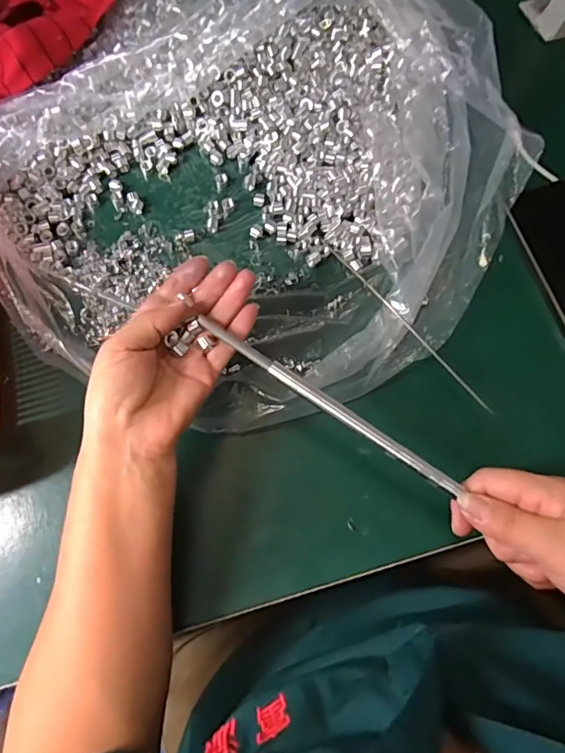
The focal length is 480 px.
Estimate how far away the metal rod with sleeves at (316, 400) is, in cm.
33.2
